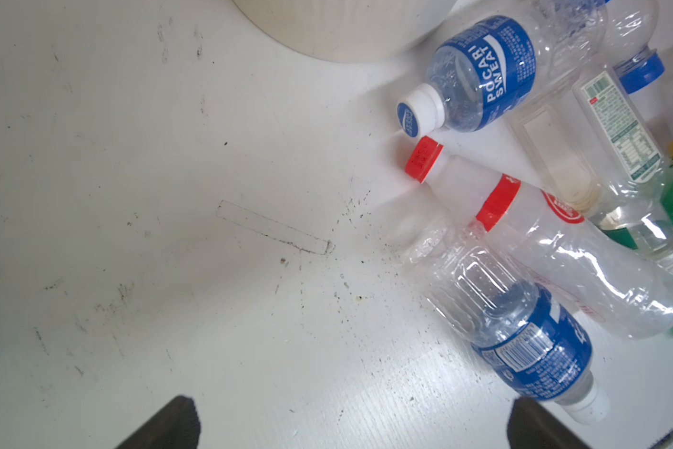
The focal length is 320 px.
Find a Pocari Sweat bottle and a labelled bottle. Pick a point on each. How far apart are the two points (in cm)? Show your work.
Pocari Sweat bottle: pixel (503, 312), depth ≈ 19.4 cm
Labelled bottle: pixel (509, 56), depth ≈ 20.5 cm
Gap across the image ≈ 15.2 cm
Depth gap = 20.5 − 19.4 = 1.1 cm
Distance = √(gap across the image² + depth gap²) = √(15.2² + 1.1²) = 15.2 cm
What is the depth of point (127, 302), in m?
0.217
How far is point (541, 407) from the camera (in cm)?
8.6
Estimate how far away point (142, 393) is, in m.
0.213
